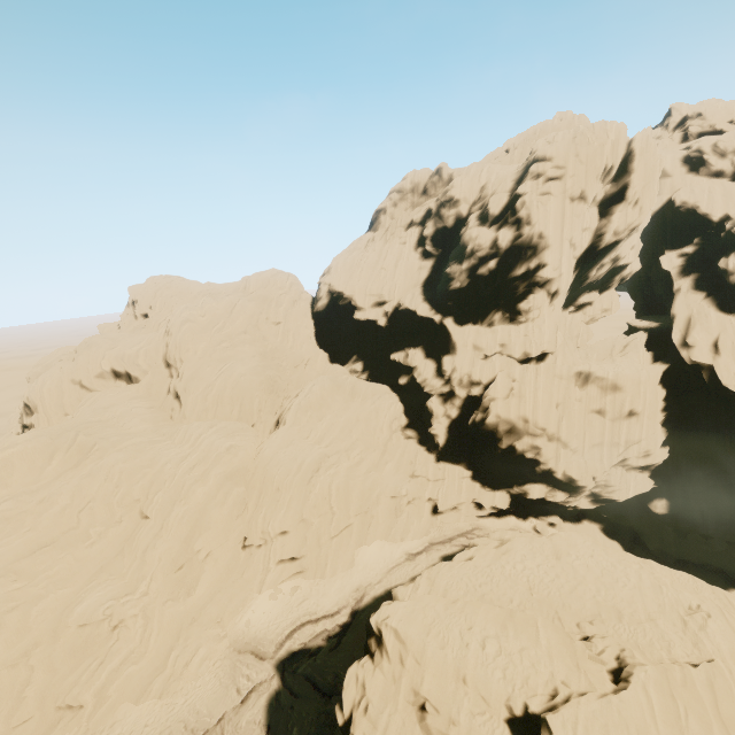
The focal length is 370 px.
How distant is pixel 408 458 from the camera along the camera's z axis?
4209cm

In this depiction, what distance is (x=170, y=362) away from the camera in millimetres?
45406

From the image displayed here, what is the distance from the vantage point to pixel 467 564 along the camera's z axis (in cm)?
2641

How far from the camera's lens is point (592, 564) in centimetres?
2488

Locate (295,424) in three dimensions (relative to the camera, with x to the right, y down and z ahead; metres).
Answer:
(-7.99, 6.33, 40.91)

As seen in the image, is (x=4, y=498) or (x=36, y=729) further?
(x=4, y=498)

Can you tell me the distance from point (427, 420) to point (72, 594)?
34007mm

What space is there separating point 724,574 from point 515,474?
66.3 feet

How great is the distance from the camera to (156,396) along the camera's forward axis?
45.3 m

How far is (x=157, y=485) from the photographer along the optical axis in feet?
104

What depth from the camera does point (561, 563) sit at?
25.6 metres

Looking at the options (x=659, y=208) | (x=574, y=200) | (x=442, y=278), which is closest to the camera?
(x=574, y=200)

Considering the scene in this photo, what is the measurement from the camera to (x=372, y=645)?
17.7 metres

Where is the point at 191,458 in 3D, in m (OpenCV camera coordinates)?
(-16.19, 8.38, 33.75)

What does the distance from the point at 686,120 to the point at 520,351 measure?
51.6 meters

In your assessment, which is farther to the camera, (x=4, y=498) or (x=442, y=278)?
(x=442, y=278)

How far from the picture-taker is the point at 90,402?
42906mm

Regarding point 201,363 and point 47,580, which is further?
point 201,363

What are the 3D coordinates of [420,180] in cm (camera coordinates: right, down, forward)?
(772, -2698, 5312)

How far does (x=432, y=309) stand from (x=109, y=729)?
43391 millimetres

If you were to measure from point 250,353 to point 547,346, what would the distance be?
35.0 m

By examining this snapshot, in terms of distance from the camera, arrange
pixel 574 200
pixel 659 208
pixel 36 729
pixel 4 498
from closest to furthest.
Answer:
pixel 36 729
pixel 4 498
pixel 574 200
pixel 659 208

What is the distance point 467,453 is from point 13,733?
39645mm
